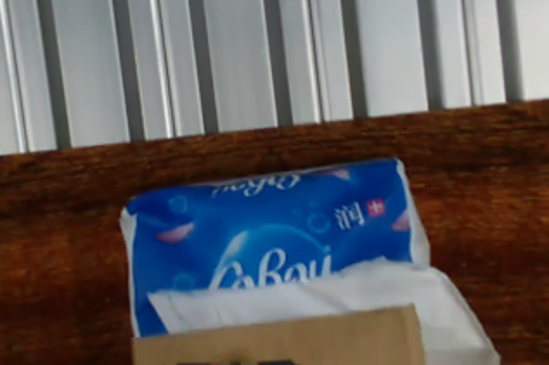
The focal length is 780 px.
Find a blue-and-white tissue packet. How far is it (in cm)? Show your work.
Pixel: (255, 232)
Endpoints: (130, 269), (410, 196)
Size in pixels = √((410 - 130)² + (269 - 196)²) = 289 px
True size ≈ 13.9 cm
Distance = focal length · true size / size in pixels = 780 · 13.9 / 289 = 37.5 cm
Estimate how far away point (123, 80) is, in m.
0.415
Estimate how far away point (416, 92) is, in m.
0.412
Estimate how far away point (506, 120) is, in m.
0.411
